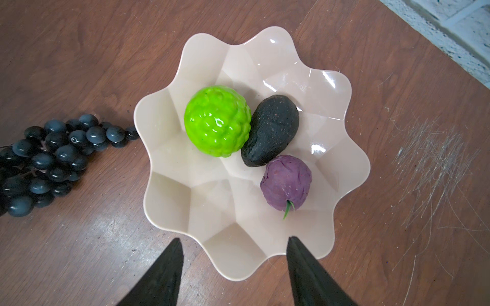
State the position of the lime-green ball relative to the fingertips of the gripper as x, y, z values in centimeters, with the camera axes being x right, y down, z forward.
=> (-1.7, -8.1, 7.5)
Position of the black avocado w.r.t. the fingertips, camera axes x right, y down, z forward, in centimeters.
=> (4.5, -7.7, 10.1)
